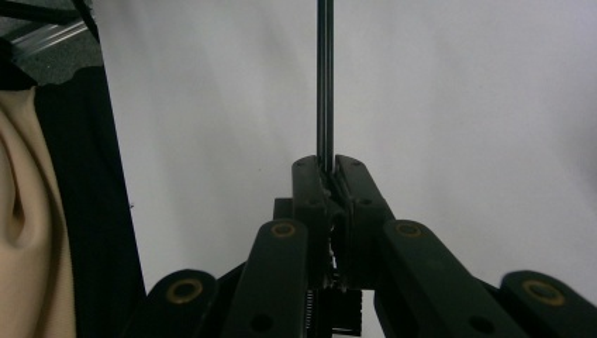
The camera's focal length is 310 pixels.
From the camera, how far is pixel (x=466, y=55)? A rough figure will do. Roughly 8 inches from the viewpoint.
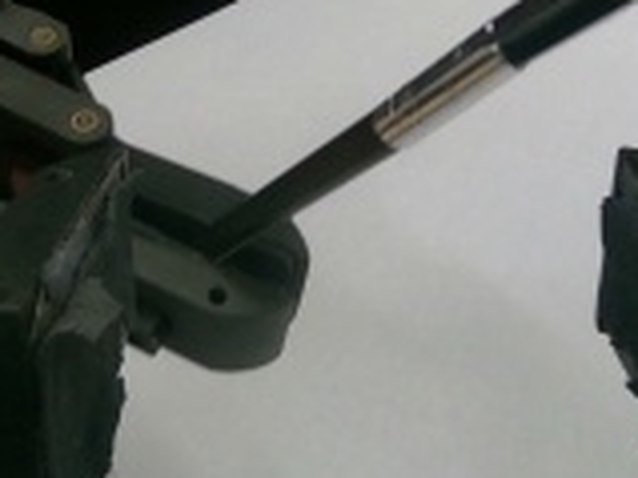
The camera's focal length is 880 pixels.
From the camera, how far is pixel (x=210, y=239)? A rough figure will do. Roughly 6 inches from the viewpoint.
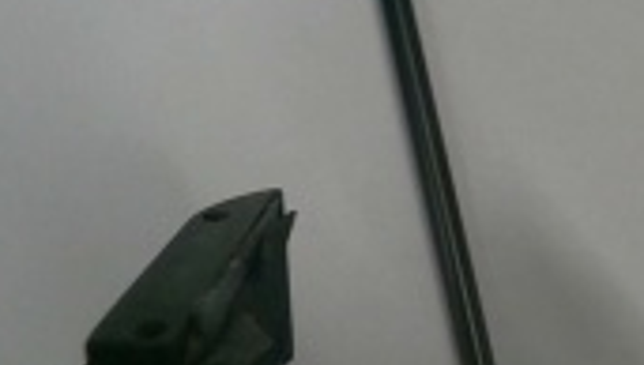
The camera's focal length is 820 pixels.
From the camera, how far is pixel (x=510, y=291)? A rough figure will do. Roughly 6 inches from the viewpoint.
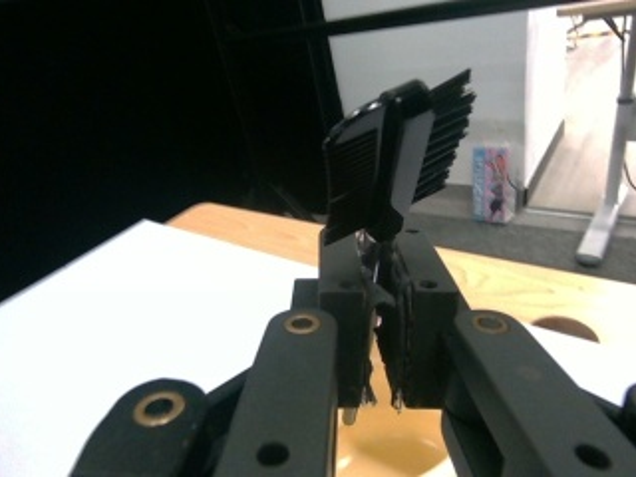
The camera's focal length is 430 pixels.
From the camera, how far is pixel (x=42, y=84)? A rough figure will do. Roughly 43 inches from the viewpoint.
